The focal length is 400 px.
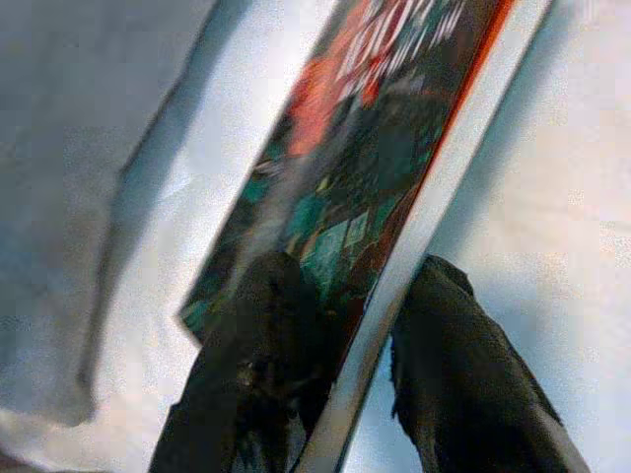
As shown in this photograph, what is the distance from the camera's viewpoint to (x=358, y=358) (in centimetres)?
7.6

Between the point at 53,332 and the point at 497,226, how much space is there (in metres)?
0.23

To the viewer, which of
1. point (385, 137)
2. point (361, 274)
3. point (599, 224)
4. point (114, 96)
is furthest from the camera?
point (114, 96)

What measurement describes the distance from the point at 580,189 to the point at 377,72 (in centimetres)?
10.4

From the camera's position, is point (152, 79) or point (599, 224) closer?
point (599, 224)

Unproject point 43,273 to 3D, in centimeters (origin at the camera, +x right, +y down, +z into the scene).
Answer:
(-14.0, 2.0, 20.3)

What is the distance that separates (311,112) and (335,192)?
0.07 metres

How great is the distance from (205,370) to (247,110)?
0.21m

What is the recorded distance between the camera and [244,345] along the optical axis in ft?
0.22

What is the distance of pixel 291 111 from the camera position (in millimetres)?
210

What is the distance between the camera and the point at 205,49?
0.870 feet

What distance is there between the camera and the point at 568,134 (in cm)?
17.7

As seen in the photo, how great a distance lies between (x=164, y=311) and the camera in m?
0.23

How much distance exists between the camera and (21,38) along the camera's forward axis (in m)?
0.17

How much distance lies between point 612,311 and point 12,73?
0.26 metres

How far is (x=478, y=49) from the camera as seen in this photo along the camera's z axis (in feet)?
0.28

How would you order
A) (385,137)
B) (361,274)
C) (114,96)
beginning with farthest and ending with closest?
(114,96)
(385,137)
(361,274)

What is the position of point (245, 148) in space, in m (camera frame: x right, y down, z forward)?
(-0.043, -0.052, 0.241)

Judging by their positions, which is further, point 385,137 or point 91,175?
point 91,175

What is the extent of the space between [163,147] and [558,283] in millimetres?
239

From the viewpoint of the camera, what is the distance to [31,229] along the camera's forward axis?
190mm

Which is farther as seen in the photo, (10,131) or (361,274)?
(10,131)

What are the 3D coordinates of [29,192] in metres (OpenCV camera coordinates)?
(-0.134, -0.020, 0.184)
